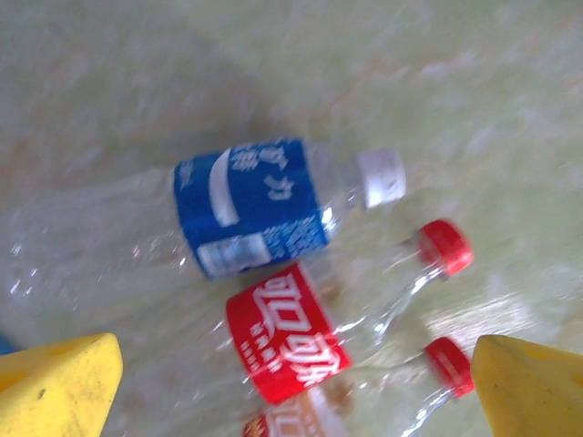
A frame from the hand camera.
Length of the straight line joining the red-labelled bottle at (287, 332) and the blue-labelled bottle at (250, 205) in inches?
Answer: 2.4
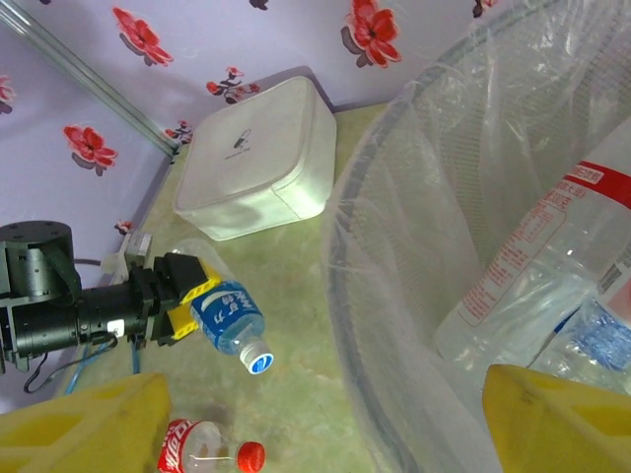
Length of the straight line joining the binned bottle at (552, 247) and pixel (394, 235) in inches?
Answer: 3.7
